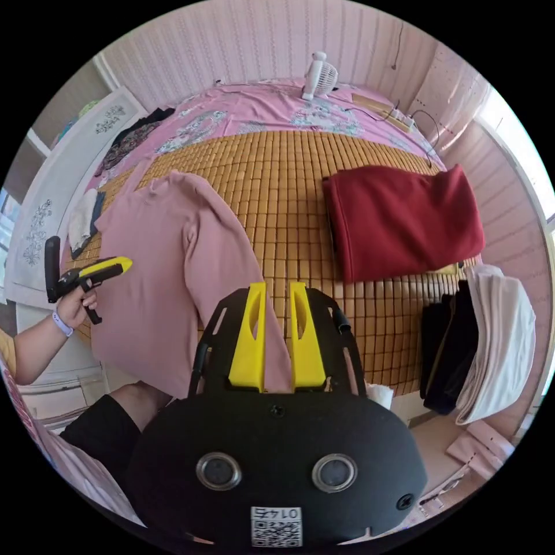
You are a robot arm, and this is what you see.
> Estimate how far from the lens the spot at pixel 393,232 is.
It's roughly 0.212 metres from the lens.
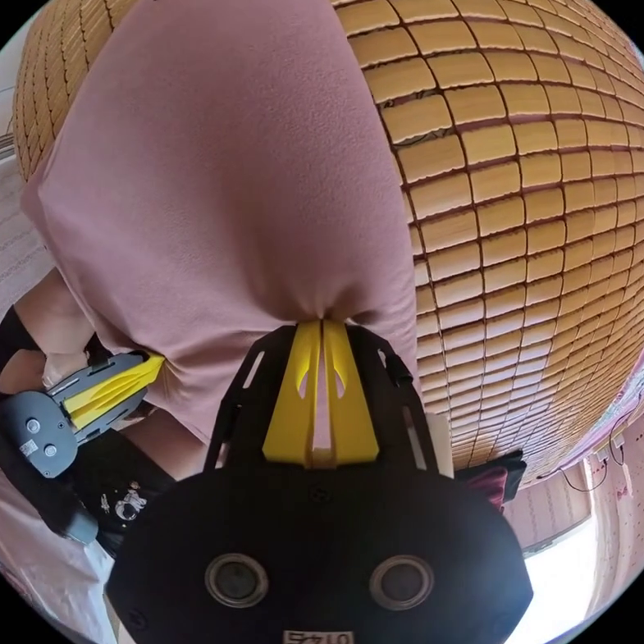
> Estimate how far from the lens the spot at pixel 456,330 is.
It's roughly 0.182 metres from the lens.
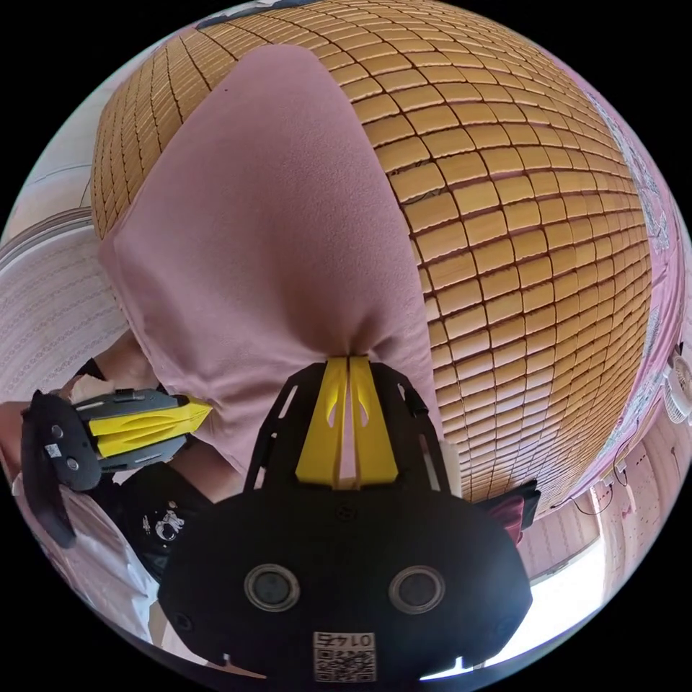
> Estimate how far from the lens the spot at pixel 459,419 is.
It's roughly 0.217 metres from the lens.
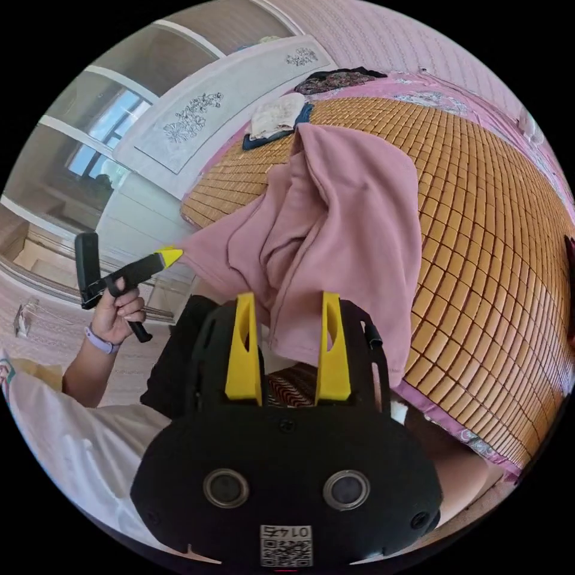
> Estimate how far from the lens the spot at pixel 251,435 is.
It's roughly 0.041 metres from the lens.
